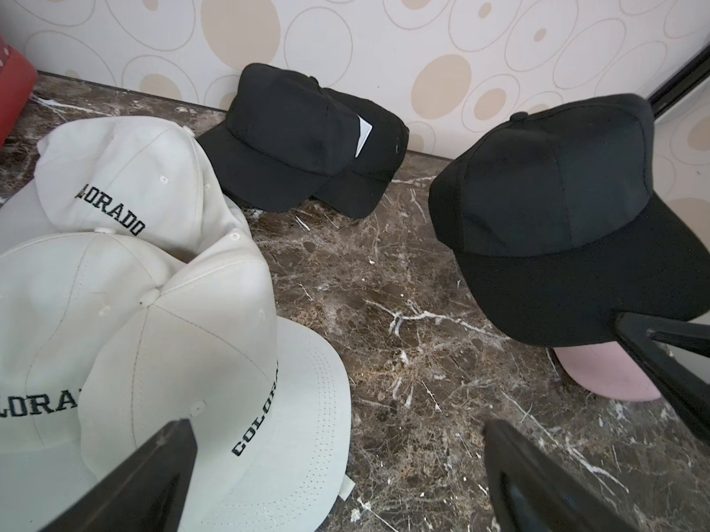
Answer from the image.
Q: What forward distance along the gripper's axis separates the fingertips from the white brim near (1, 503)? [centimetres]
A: About 4.1 cm
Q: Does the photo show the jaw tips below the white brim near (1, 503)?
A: No
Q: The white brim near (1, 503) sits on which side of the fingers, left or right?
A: Left
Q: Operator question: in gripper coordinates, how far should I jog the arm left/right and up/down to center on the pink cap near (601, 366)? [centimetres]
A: 33.5 cm right / 18.8 cm down
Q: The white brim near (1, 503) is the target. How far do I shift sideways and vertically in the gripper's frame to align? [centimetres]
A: 21.1 cm left / 12.1 cm down
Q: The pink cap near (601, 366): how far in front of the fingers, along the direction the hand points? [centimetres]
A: About 21.8 cm
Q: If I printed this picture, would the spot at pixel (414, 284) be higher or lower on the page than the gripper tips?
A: Higher
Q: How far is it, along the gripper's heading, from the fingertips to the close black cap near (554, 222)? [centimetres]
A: About 18.2 cm
